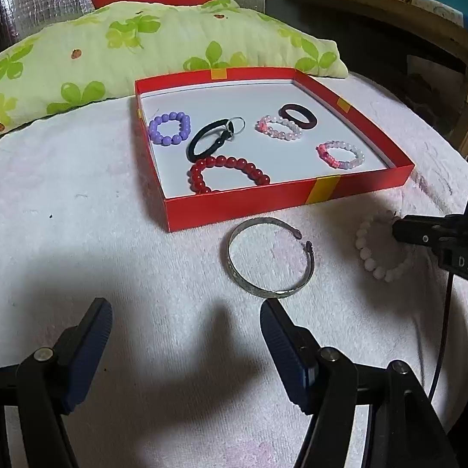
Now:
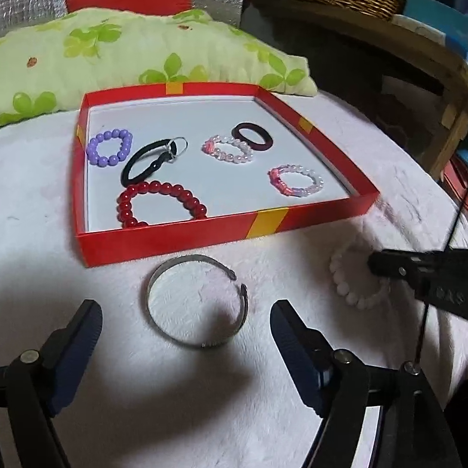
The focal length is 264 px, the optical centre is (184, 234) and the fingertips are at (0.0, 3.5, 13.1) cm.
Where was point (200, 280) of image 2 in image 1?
[270, 240]
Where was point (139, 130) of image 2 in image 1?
[194, 113]
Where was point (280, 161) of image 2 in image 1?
[325, 138]
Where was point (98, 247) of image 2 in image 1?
[180, 212]
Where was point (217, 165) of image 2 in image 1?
[271, 142]
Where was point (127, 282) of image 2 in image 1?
[207, 243]
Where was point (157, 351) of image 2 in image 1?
[239, 303]
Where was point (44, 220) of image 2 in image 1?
[116, 195]
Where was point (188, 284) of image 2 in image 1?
[261, 244]
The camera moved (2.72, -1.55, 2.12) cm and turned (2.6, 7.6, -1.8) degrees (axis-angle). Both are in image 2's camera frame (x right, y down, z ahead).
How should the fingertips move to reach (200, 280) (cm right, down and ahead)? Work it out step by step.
In image 1: (270, 240)
Lens distortion: too large to triangulate
Depth ≈ 16.7 cm
Right of the camera = (x - centre x) × depth / focal length = (200 - 184) × 16.7 / 264 = 1.0 cm
Down from the camera = (y - centre y) × depth / focal length = (280 - 234) × 16.7 / 264 = 2.9 cm
Offset = (right, down, depth) - fingertips = (1.0, 2.9, 16.7) - (0.0, 3.5, 13.1) = (1.0, -0.6, 3.6) cm
Would the fingertips close on that exact spot? no
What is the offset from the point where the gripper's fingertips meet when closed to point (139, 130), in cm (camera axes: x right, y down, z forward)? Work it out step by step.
In image 1: (194, 113)
Lens distortion: too large to triangulate
Depth ≈ 28.1 cm
Right of the camera ≈ -5.1 cm
Down from the camera ≈ -11.7 cm
Offset = (right, down, depth) - fingertips = (-5.1, -11.7, 28.1) - (0.0, 3.5, 13.1) = (-5.1, -15.2, 15.0) cm
Would the fingertips close on that exact spot? no
